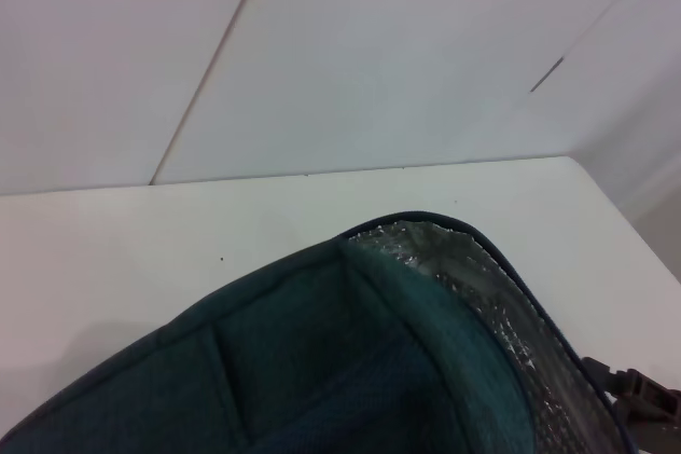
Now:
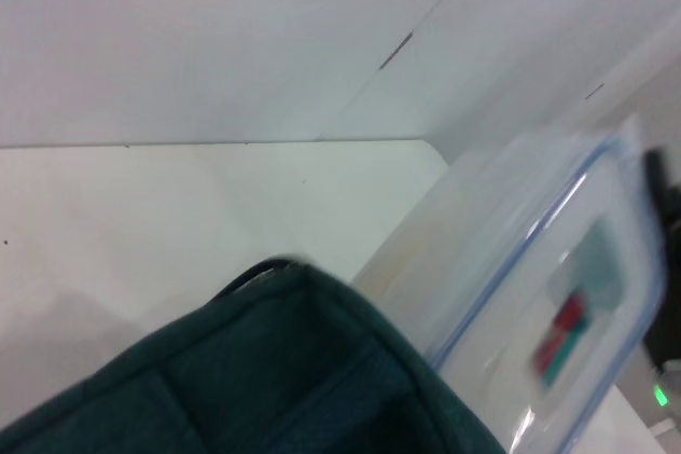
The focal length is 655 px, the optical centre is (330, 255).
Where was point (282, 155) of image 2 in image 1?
[432, 177]
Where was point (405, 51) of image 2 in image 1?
[554, 74]
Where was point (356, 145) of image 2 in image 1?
[500, 164]
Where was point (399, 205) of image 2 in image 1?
[544, 223]
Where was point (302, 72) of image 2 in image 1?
[455, 101]
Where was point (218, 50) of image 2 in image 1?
[385, 87]
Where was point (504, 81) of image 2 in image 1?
[652, 96]
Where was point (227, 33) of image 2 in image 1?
[394, 72]
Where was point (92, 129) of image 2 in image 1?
[275, 161]
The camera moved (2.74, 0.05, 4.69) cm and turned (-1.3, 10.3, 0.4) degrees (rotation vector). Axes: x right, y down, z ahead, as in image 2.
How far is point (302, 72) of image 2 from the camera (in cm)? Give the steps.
Same point in image 1: (455, 101)
Lens distortion: small
Without the rotation = (455, 101) rotated by (1.3, -10.3, -0.4) degrees = (335, 88)
Parallax in x = 335 − 302 = 33 px
Pixels from centre = 335 − 330 = 5 px
Depth = (focal length × move right − pixels from centre × move ahead) ÷ parallax = (655 × 2.74 − 5 × 4.69) ÷ 33 = (1794.7 − 23.45) ÷ 33 = 1771.25 ÷ 33 = 53.7 cm
